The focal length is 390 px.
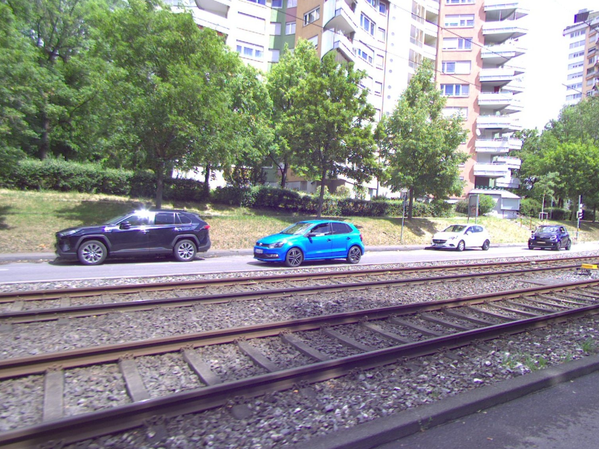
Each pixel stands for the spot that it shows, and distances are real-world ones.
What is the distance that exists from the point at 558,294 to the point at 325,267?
5.61m

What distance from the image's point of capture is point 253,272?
31.9ft

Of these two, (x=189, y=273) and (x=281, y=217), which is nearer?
(x=189, y=273)

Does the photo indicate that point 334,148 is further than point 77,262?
Yes

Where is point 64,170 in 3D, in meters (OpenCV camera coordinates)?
(-12.68, -2.80, 21.32)

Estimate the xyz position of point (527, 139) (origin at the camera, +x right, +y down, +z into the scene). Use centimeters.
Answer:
(3808, -1358, 6378)

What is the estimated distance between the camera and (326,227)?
12.8 m

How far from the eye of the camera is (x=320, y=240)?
1252cm

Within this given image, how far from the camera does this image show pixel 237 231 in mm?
18934

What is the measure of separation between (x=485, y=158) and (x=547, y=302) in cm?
4585

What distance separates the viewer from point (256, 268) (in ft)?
33.2

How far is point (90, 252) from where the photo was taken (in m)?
11.4

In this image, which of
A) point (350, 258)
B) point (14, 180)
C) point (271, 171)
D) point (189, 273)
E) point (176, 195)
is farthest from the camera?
point (271, 171)

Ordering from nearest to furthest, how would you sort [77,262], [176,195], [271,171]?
[77,262] → [176,195] → [271,171]

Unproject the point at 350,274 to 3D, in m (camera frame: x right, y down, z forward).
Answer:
(1.36, 1.27, 10.27)

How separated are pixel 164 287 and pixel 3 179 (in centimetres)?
1797

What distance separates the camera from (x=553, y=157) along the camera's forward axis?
141 ft

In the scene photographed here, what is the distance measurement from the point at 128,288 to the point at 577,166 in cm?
4707

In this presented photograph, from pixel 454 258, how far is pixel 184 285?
10096 millimetres

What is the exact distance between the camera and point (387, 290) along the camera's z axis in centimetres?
814

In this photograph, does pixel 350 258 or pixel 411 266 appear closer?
pixel 411 266

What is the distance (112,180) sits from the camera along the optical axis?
22727 mm

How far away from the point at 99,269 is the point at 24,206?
12.4 meters
